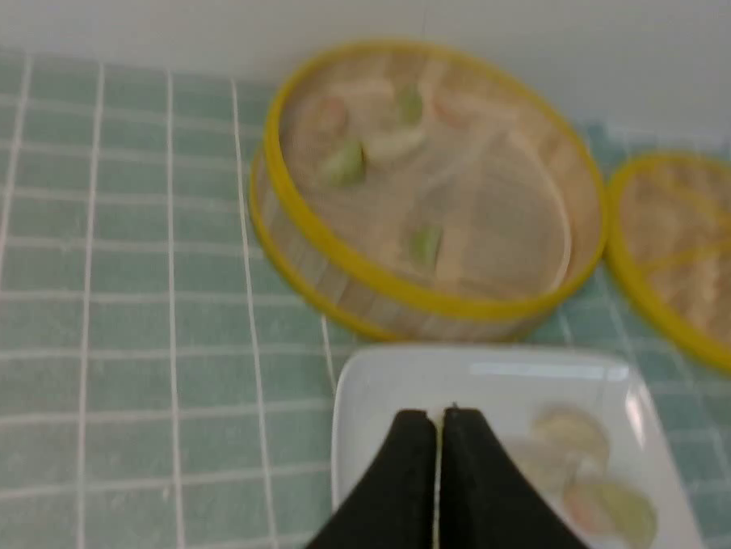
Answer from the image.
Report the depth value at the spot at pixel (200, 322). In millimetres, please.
About 471 mm.
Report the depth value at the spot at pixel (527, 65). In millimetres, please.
About 607 mm.
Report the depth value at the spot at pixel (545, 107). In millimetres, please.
About 597 mm.
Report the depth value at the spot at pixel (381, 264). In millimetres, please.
About 510 mm.
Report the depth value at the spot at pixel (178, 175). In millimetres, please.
About 536 mm.
